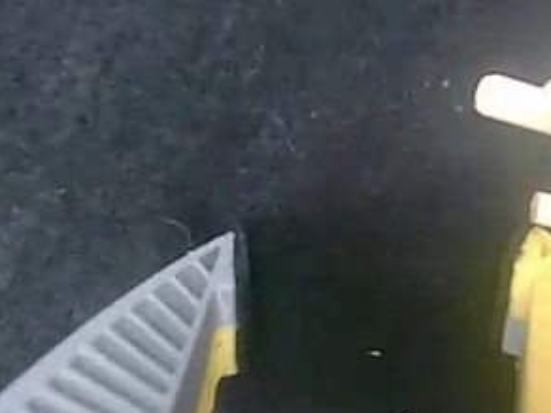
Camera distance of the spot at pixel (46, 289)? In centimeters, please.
Its depth is about 12.5 centimeters.
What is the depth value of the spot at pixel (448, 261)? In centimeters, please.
12.4 centimeters, roughly.
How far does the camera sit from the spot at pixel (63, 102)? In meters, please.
It's about 0.118 meters away.
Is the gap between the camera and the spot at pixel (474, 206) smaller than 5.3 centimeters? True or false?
False.
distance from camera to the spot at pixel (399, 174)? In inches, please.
Roughly 4.7 inches from the viewpoint.
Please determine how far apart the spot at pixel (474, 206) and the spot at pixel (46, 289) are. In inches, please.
Somewhere around 2.4 inches.
